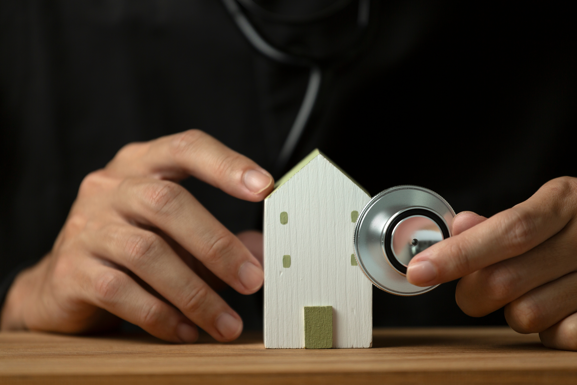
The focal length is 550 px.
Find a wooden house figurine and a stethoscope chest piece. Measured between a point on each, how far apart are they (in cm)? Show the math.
Wooden house figurine: pixel (315, 260), depth ~ 25.0 cm
Stethoscope chest piece: pixel (400, 234), depth ~ 22.8 cm
Difference in the image plane ~ 3.6 cm
Depth difference = 25.0 - 22.8 = 2.2 cm
Distance = sqrt(difference in the image plane**2 + depth difference**2) = sqrt(3.6**2 + 2.2**2) = 4.2 cm
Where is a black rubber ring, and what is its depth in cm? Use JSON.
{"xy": [399, 220], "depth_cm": 22.6}
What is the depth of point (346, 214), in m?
0.250
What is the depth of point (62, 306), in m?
0.321
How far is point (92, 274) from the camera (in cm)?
29.9
